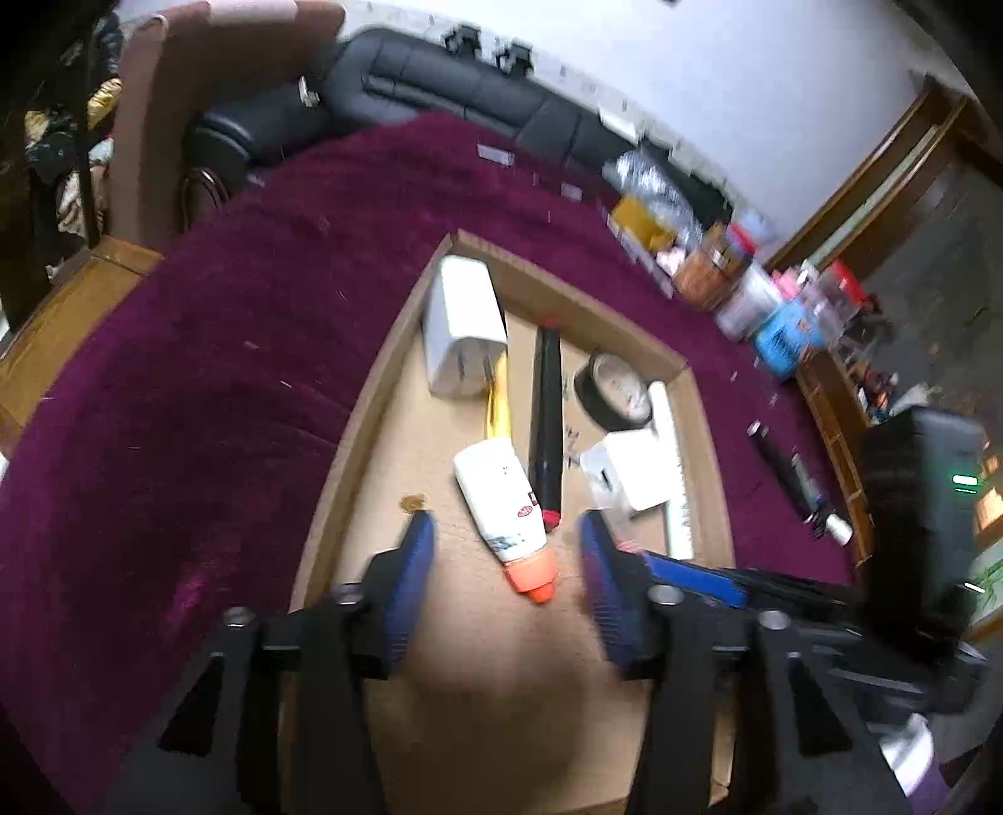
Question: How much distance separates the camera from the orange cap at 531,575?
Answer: approximately 14.6 centimetres

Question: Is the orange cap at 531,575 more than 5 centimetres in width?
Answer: no

